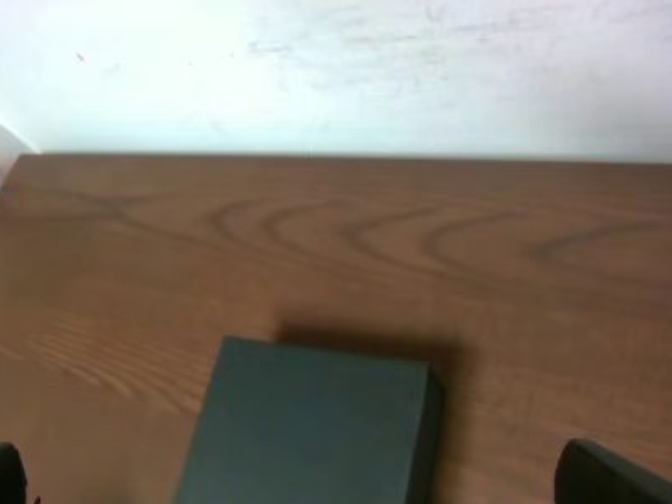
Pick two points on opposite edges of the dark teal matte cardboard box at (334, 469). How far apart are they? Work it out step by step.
Actual size ≈ 21.0 cm
Edge pixels: (190, 449), (430, 483)
Apparent size = √((430 - 190)² + (483 - 449)²) = 242 px
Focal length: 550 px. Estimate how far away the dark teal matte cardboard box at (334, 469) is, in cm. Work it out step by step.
Depth = focal length × actual size / apparent size = 550 × 21.0 / 242 = 47.7 cm
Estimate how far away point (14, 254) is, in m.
0.899
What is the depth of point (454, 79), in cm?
54.7
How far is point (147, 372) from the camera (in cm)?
66.8
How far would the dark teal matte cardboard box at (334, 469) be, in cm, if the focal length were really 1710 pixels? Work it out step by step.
Depth = focal length × actual size / apparent size = 1710 × 21.0 / 242 = 148.4 cm
